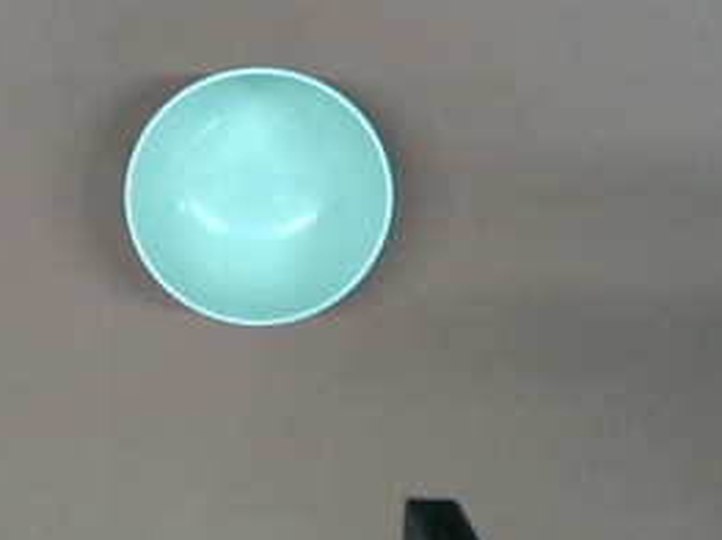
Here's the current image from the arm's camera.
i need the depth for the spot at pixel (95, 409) 62.3 centimeters
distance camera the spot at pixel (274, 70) 54.2 centimeters
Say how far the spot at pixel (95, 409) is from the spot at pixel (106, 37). 21.9 centimeters
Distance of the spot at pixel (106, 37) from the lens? 55.4 centimeters
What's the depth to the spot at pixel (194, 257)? 58.3 centimeters
